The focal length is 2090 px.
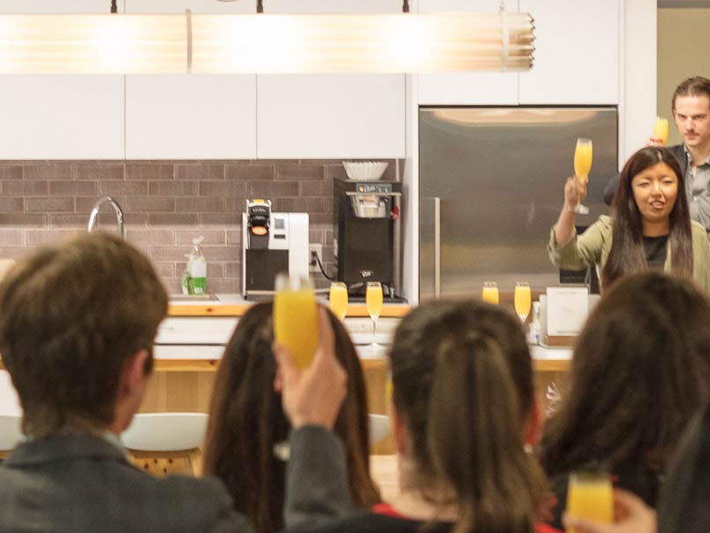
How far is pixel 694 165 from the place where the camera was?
7.68m

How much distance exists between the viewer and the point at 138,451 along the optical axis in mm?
6032

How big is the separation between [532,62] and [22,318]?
6.51 meters

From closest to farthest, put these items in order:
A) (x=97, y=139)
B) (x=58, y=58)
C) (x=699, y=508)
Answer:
1. (x=699, y=508)
2. (x=58, y=58)
3. (x=97, y=139)

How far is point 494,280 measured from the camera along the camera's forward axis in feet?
32.8

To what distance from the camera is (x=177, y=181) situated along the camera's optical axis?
33.7ft

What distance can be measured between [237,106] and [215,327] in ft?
6.76

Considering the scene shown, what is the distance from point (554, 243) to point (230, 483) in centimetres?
501

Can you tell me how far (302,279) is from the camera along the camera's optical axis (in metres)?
2.52

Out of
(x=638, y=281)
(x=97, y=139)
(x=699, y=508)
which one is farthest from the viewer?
(x=97, y=139)

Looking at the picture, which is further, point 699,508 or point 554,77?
point 554,77

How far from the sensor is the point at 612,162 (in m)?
10.1

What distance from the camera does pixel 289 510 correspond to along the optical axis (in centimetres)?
222

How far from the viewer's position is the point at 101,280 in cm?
228

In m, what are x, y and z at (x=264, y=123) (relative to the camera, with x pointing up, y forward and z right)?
(0.68, 9.96, -0.43)

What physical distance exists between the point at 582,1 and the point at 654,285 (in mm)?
7663

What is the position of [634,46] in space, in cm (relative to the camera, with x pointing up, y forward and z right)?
(103, 1017, 129)

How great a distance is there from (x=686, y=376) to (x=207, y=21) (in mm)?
5292

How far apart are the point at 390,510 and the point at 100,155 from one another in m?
7.86

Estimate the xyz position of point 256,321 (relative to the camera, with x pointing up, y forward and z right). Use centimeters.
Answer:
(-7, 267, -12)

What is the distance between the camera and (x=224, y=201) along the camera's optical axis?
1036 centimetres

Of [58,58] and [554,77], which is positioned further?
[554,77]

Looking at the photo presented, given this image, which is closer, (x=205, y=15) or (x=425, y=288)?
(x=205, y=15)
